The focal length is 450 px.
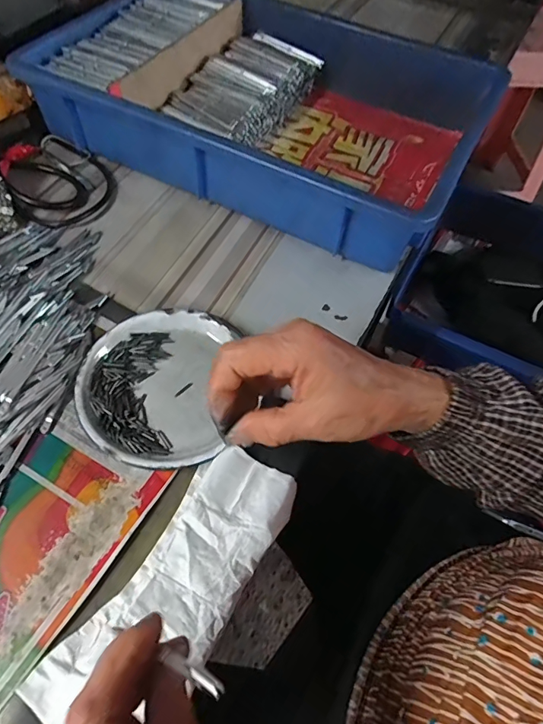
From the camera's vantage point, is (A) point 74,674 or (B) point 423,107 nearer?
(A) point 74,674

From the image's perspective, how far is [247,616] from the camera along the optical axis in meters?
0.82

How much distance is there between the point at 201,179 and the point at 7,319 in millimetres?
225

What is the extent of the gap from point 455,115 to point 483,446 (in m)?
0.44

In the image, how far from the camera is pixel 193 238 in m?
0.45

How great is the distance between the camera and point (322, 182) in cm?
37.8

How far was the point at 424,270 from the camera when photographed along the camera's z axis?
60.6cm

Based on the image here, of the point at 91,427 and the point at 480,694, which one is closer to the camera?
the point at 480,694

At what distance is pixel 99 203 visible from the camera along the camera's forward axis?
463 millimetres

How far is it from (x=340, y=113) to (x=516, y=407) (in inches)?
18.13

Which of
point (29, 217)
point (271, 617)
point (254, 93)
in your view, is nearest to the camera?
point (29, 217)

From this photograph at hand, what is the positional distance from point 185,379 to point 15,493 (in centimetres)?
13.9

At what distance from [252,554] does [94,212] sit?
1.188 feet

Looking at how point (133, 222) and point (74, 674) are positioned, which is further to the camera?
point (133, 222)

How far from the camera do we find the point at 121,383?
0.34 meters

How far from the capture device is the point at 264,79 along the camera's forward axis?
1.734 ft

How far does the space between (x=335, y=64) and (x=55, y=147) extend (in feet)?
1.16

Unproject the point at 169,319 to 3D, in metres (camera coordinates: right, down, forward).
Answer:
(-0.084, -0.034, 0.371)

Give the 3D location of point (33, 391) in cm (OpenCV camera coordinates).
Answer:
(-17.3, 2.2, 32.1)

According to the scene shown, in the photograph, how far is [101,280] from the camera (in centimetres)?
40.5

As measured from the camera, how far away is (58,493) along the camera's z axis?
29.4 cm

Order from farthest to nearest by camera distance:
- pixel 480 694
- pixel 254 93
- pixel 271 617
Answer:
pixel 271 617
pixel 254 93
pixel 480 694

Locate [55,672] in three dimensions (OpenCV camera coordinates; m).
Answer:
(-0.117, 0.169, 0.232)
